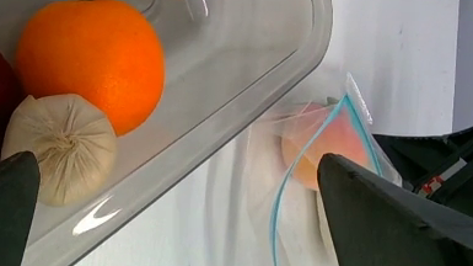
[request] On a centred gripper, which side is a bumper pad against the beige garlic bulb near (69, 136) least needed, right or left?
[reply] right
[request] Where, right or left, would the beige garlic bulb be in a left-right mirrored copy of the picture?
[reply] right
